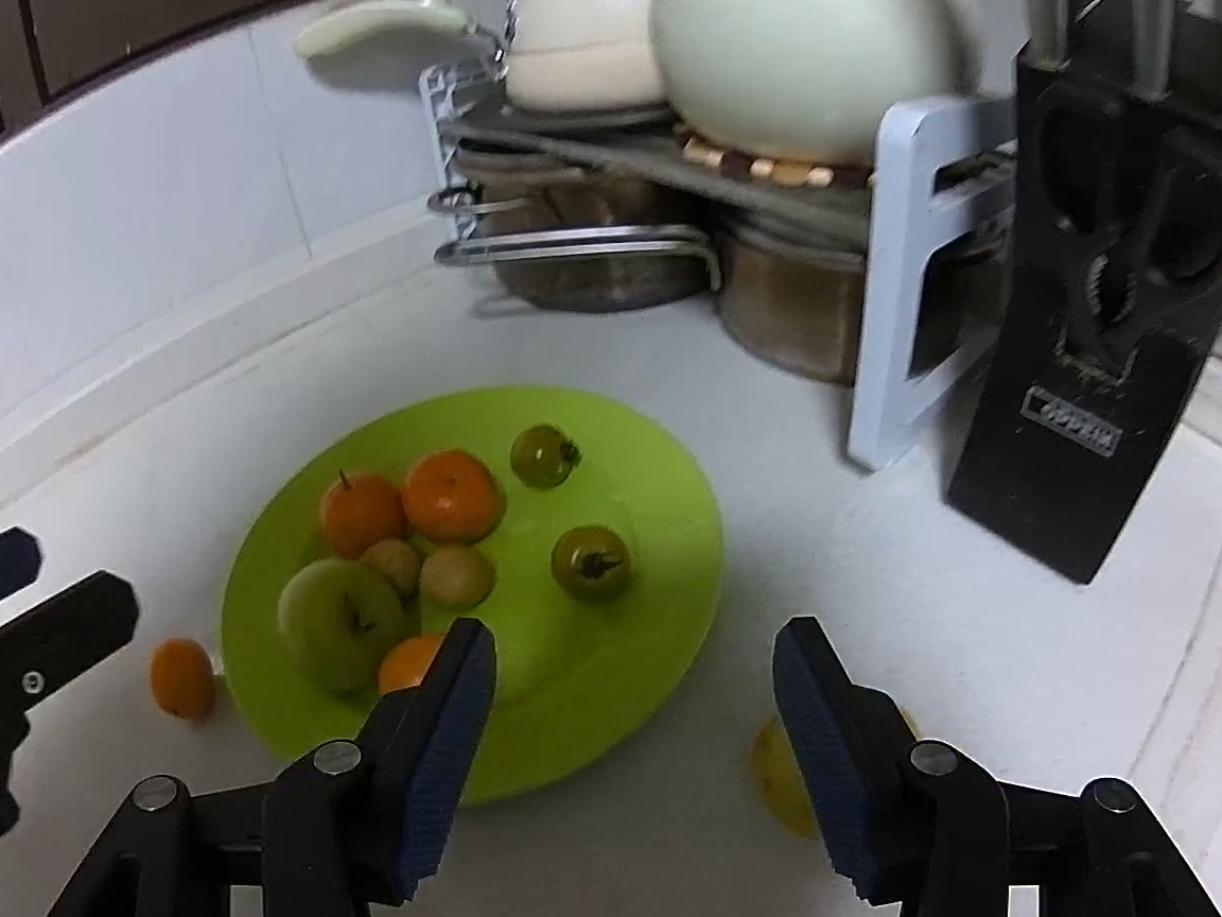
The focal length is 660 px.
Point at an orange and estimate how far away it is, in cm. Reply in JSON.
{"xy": [451, 498], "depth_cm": 26.0}
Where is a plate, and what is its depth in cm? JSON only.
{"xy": [580, 671], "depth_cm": 22.6}
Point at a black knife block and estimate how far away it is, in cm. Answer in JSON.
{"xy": [1069, 431], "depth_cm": 21.3}
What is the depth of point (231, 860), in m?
0.061
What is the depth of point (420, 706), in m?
0.089
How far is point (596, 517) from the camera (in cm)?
28.6
